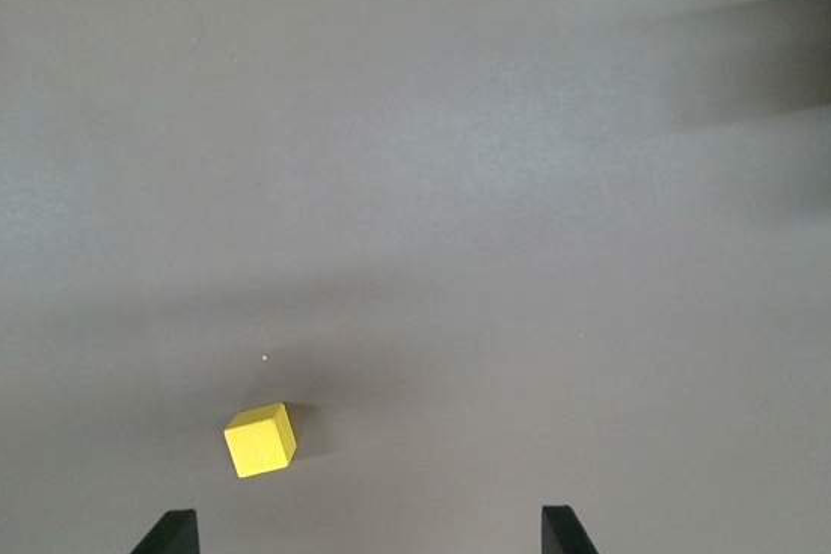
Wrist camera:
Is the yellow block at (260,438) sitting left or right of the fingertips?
left
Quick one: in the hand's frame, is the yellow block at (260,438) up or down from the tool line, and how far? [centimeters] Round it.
down by 10
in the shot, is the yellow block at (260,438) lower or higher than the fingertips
higher
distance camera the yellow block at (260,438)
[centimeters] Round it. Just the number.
53
